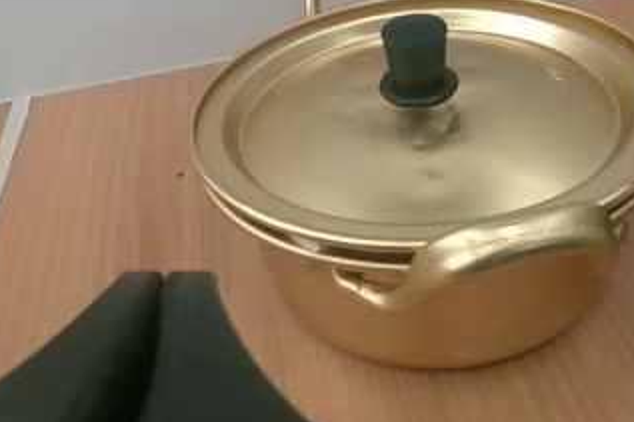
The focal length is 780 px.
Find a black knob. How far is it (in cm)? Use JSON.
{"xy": [421, 81], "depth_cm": 27.0}
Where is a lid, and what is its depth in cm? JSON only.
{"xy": [341, 141], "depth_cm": 26.7}
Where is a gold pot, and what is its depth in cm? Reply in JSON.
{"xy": [439, 207], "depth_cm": 23.1}
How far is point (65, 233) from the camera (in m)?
0.38
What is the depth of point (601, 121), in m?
0.26
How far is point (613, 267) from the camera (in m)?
0.29
